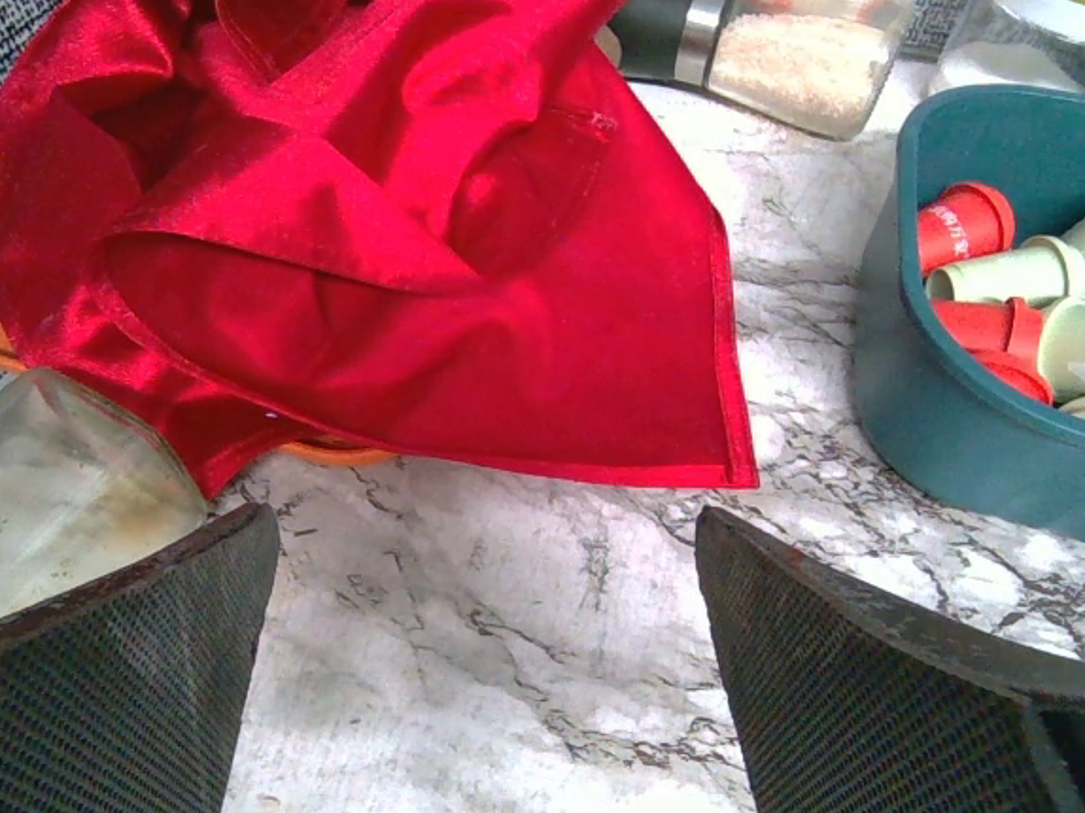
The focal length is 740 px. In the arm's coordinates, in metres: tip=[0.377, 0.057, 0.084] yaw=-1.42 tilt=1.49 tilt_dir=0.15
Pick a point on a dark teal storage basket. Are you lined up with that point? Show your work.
Dark teal storage basket: pixel (968, 439)
Going straight down, the gripper lands at: (462, 651)
Error right in the picture ~ 0.144 m
Error up in the picture ~ 0.047 m
Picture right, in the arm's axes = (cos(yaw), sin(yaw)) = (cos(-1.42), sin(-1.42)) = (0.150, -0.989)
Picture up, in the arm's axes = (-sin(yaw), cos(yaw)) = (0.989, 0.150)
Move = error right * picture right + error up * picture up = 0.144 * (0.150, -0.989) + 0.047 * (0.989, 0.150) = (0.068, -0.135) m
New position = tip + move = (0.377, 0.057) + (0.068, -0.135) = (0.445, -0.078) m
Length of the move = sqrt(0.068**2 + (-0.135)**2) = 0.151 m
Lined up (within 0.02 m)? 0.151 >= 0.02, so no
